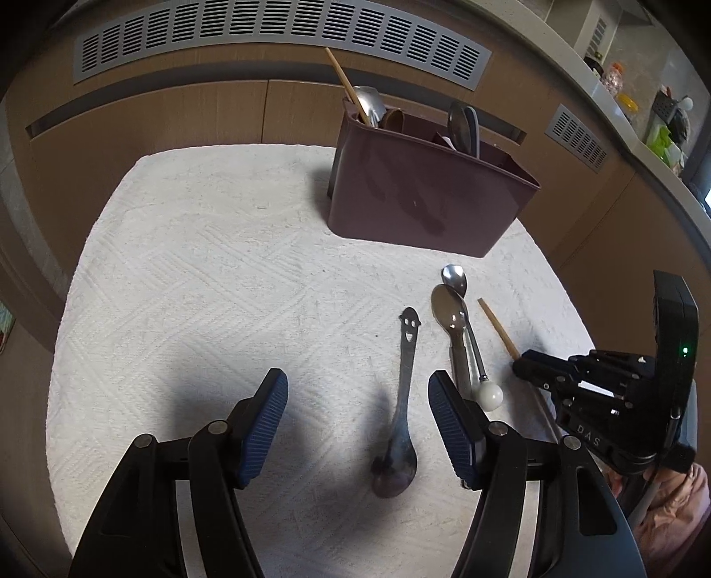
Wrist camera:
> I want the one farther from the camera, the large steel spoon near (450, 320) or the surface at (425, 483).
the large steel spoon near (450, 320)
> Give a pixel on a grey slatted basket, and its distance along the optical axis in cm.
I don't see any grey slatted basket in this image.
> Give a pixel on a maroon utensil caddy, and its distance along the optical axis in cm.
(422, 196), 20.4 centimeters
